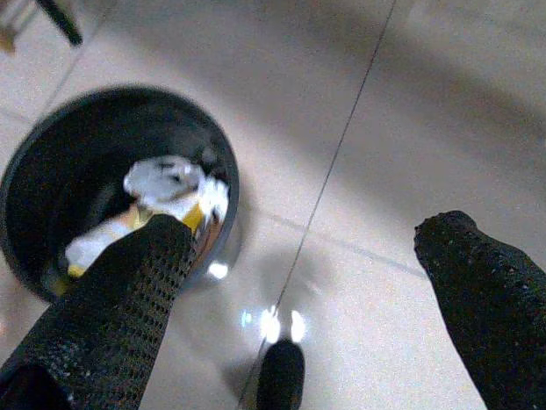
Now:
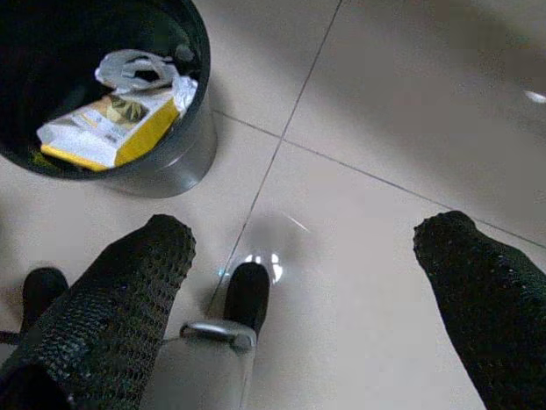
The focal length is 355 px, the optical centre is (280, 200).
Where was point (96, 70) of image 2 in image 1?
[125, 180]
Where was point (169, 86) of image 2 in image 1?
[195, 189]
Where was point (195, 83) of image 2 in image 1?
[220, 184]
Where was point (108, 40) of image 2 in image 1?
[136, 149]
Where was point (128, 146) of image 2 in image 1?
hidden
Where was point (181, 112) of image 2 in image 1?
[206, 214]
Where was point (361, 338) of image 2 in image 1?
out of view
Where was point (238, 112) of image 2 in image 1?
[263, 207]
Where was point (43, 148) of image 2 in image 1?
[70, 271]
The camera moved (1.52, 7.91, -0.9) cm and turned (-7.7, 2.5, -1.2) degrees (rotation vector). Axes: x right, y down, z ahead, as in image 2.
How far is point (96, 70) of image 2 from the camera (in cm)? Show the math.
Match in image 1: (125, 180)
Lens distortion: small
With the camera's turn undone = (125, 180) rotated by (7.7, -2.5, 1.2) degrees = (104, 127)
Disparity in y = 127 − 70 = 57 px
Pixels from centre = 127 − 200 = -73 px
Depth = (focal length × move down − pixels from centre × move ahead) ÷ disparity = (355 × 7.91 − (-73) × (-0.9)) ÷ 57 = (2808.05 − 65.7) ÷ 57 = 2742.35 ÷ 57 = 48.1 cm
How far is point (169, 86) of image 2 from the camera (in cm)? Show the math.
Match in image 1: (195, 189)
Lens distortion: small
With the camera's turn undone = (195, 189) rotated by (7.7, -2.5, 1.2) degrees = (178, 138)
Disparity in y = 138 − 86 = 52 px
Pixels from centre = 138 − 200 = -62 px
Depth = (focal length × move down − pixels from centre × move ahead) ÷ disparity = (355 × 7.91 − (-62) × (-0.9)) ÷ 52 = (2808.05 − 55.8) ÷ 52 = 2752.25 ÷ 52 = 52.9 cm
